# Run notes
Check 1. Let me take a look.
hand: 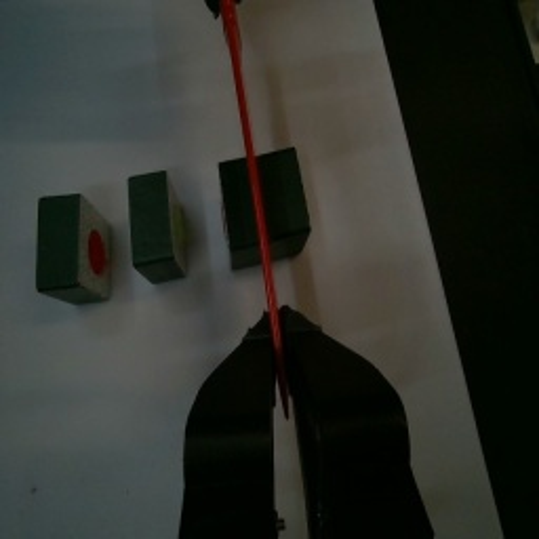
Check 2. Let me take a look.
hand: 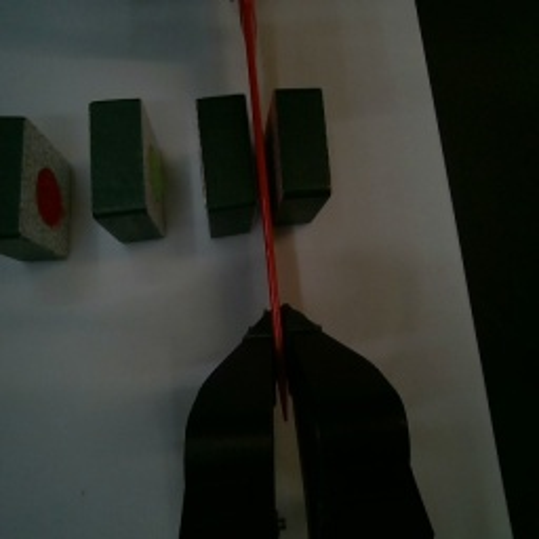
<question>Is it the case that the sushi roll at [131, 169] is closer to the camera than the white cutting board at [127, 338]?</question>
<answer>yes</answer>
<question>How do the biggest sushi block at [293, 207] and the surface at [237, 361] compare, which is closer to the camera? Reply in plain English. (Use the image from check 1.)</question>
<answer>The surface at [237, 361] is nearer the lens.</answer>
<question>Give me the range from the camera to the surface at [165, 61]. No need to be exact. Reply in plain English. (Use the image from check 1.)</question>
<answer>It's about 21 centimetres away.</answer>
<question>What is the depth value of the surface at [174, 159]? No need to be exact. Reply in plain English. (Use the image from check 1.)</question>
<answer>Close to 20 centimetres.</answer>
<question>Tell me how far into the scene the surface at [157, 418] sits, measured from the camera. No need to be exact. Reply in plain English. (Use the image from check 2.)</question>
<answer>15 centimetres or so.</answer>
